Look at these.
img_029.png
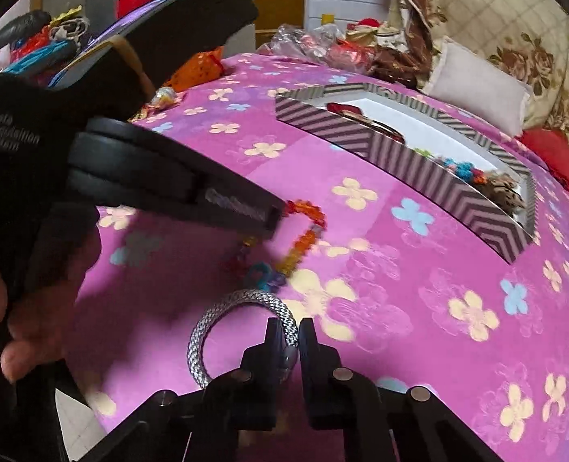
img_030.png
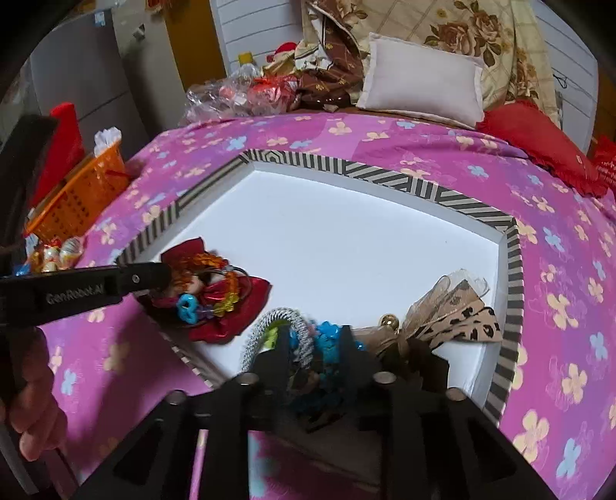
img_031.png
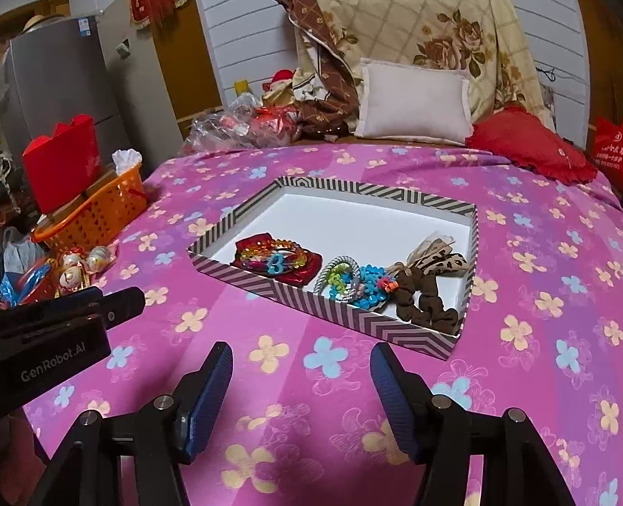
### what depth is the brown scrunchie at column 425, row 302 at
23.3 cm

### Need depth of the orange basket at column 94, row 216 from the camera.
45.6 cm

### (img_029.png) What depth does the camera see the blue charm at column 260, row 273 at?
14.7 cm

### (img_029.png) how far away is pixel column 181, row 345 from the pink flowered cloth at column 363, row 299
10.7 cm

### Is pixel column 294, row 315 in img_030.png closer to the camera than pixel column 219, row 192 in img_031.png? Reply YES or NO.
YES

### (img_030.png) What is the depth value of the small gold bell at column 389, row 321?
14.2 cm

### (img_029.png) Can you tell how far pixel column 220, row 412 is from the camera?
5.4 cm

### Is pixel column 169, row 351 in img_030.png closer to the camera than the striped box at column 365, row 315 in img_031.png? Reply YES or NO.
YES

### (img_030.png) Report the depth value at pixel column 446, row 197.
18.8 cm

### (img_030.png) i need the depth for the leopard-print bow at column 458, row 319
11.9 cm

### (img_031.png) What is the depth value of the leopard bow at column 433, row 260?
27.0 cm

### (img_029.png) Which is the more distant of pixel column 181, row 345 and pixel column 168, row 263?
pixel column 168, row 263

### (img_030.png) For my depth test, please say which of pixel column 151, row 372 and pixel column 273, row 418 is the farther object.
pixel column 151, row 372

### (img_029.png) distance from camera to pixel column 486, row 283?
14.3 cm

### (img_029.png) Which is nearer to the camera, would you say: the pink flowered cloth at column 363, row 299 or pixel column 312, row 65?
the pink flowered cloth at column 363, row 299

